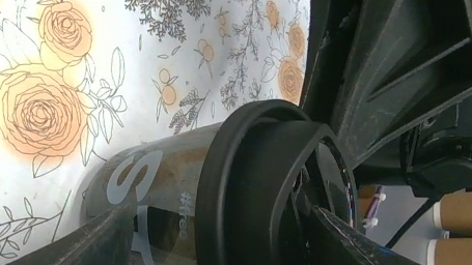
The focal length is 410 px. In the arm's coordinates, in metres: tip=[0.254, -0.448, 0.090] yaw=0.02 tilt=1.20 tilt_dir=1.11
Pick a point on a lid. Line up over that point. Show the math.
Lid: pixel (260, 214)
Spot straight below the gripper: (218, 216)
Gap right in the picture ≈ -0.017 m (as if seen from straight overhead; perspective puts the point's pixel right of the landing spot)
Gap up in the picture ≈ 0.001 m
Picture right, in the arm's axes = (cos(yaw), sin(yaw)) = (cos(0.02), sin(0.02)) = (1.000, 0.020)
Picture up, in the arm's axes = (-sin(yaw), cos(yaw)) = (-0.020, 1.000)
Move = gap right × picture right + gap up × picture up = -0.017 × (1.000, 0.020) + 0.001 × (-0.020, 1.000) = (-0.017, 0.001) m
Target = tip + move = (0.254, -0.448) + (-0.017, 0.001) = (0.237, -0.447) m
Length of the move = √((-0.017)² + 0.001²) = 0.017 m
Lined up before the move (within 0.02 m)? 0.017 < 0.02, so yes
